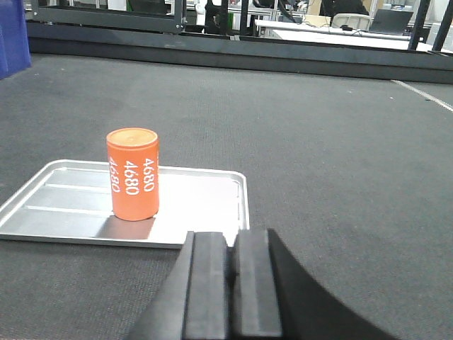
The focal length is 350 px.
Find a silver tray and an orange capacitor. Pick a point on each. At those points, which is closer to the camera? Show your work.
Silver tray: pixel (206, 213), depth ≈ 36.1 cm
Orange capacitor: pixel (132, 173), depth ≈ 32.2 cm
Depths: 32.2 < 36.1
Closer to the camera: orange capacitor
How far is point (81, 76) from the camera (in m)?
0.80
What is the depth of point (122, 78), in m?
0.82
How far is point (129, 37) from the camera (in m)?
0.98
